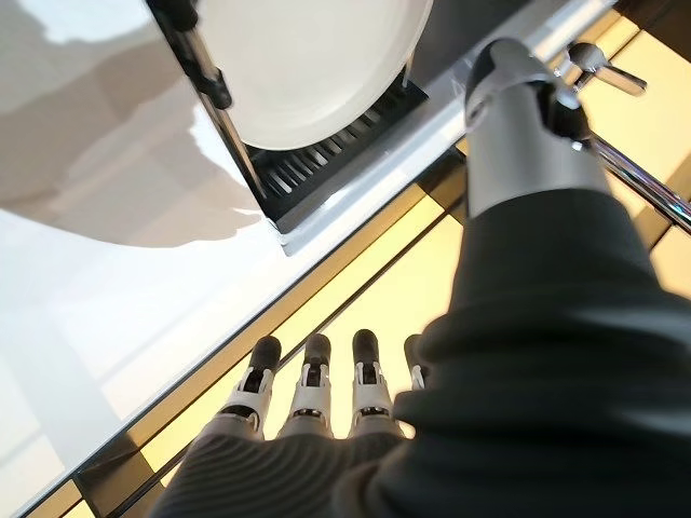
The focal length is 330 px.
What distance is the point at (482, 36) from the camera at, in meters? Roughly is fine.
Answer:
approximately 0.34 m
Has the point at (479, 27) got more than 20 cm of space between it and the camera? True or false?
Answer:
true
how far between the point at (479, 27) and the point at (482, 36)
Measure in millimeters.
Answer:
approximately 8 mm
